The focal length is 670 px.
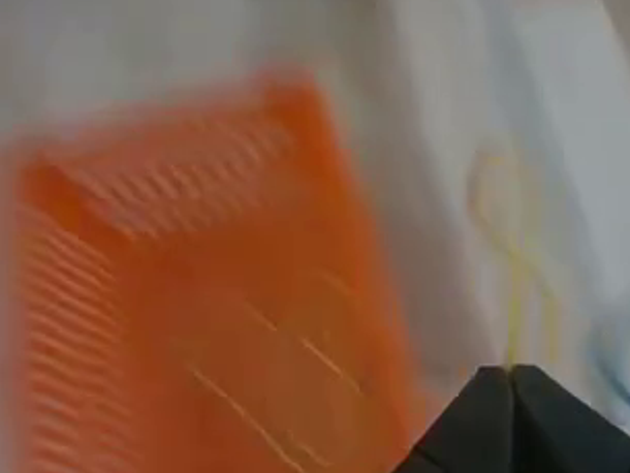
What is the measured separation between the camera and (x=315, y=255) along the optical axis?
0.280 metres

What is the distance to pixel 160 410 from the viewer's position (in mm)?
260

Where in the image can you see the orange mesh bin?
(174, 314)

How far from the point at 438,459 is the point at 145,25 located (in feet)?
1.127

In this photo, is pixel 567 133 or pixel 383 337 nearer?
pixel 383 337

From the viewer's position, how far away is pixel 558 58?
31.5cm

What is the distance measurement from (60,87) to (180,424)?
18.9 centimetres

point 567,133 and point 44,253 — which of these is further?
point 567,133

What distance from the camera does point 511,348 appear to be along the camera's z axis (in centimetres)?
24.8

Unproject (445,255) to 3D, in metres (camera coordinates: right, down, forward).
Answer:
(0.054, 0.008, 0.273)

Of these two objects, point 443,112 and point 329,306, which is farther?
point 443,112

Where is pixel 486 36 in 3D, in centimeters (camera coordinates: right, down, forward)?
(8.6, -10.0, 33.0)

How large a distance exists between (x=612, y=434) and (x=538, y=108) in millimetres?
253

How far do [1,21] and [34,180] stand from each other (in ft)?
0.581

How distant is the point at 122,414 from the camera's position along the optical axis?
10.14 inches

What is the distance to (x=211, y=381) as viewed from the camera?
0.857 ft

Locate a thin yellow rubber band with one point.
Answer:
[517,284]

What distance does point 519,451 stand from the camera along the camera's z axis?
3.26 inches

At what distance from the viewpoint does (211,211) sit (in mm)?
281
